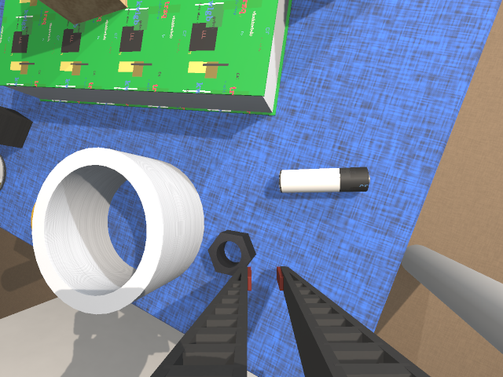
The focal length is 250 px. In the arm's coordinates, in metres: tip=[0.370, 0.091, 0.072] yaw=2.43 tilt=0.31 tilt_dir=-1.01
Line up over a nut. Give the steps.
Nut: pixel (221, 256)
Going straight down, the gripper lands at: (268, 267)
Gap right in the image ≈ -0.029 m
Gap up in the image ≈ 0.006 m
Image right, in the arm's axes = (cos(yaw), sin(yaw)) = (cos(2.43), sin(2.43)) = (-0.757, 0.653)
Image up, in the arm's axes = (-sin(yaw), cos(yaw)) = (-0.653, -0.757)
Move = gap right · image right + gap up · image up = -0.029 · (-0.757, 0.653) + 0.006 · (-0.653, -0.757) = (0.018, -0.023) m
New position = tip + move = (0.370, 0.091) + (0.018, -0.023) = (0.388, 0.068) m
Distance to move = √(0.018² + (-0.023)²) = 0.029 m
Lined up to begin with (within 0.02 m)? 0.029 ≥ 0.02, so no
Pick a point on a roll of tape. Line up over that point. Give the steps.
Roll of tape: pixel (84, 230)
Going straight down, the gripper lands at: (268, 267)
Gap right in the image ≈ -0.132 m
Gap up in the image ≈ 0.021 m
Image right, in the arm's axes = (cos(yaw), sin(yaw)) = (cos(2.43), sin(2.43)) = (-0.757, 0.653)
Image up, in the arm's axes = (-sin(yaw), cos(yaw)) = (-0.653, -0.757)
Move = gap right · image right + gap up · image up = -0.132 · (-0.757, 0.653) + 0.021 · (-0.653, -0.757) = (0.086, -0.102) m
New position = tip + move = (0.370, 0.091) + (0.086, -0.102) = (0.456, -0.011) m
Distance to move = √(0.086² + (-0.102)²) = 0.133 m
Lined up to begin with (within 0.02 m)? 0.133 ≥ 0.02, so no
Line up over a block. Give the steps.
Block: pixel (13, 127)
Going straight down, the gripper lands at: (268, 267)
Gap right in the image ≈ -0.225 m
Gap up in the image ≈ 0.106 m
Image right, in the arm's axes = (cos(yaw), sin(yaw)) = (cos(2.43), sin(2.43)) = (-0.757, 0.653)
Image up, in the arm's axes = (-sin(yaw), cos(yaw)) = (-0.653, -0.757)
Move = gap right · image right + gap up · image up = -0.225 · (-0.757, 0.653) + 0.106 · (-0.653, -0.757) = (0.101, -0.227) m
New position = tip + move = (0.370, 0.091) + (0.101, -0.227) = (0.471, -0.136) m
Distance to move = √(0.101² + (-0.227)²) = 0.248 m
Lined up to begin with (within 0.02 m)? 0.248 ≥ 0.02, so no
